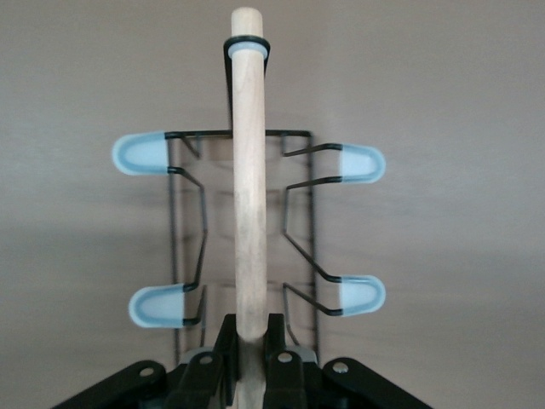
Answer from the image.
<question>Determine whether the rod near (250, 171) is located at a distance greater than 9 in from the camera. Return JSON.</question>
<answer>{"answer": false}</answer>
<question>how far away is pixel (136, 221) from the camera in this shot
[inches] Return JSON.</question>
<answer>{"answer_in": 12.0}</answer>
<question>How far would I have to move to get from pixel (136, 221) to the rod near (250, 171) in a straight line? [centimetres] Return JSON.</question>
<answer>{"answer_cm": 21.1}</answer>
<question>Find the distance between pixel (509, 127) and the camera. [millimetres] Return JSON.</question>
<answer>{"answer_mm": 328}</answer>
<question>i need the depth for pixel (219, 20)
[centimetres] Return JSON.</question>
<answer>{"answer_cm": 31.0}</answer>
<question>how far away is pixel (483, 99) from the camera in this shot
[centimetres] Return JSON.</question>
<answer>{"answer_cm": 32.7}</answer>
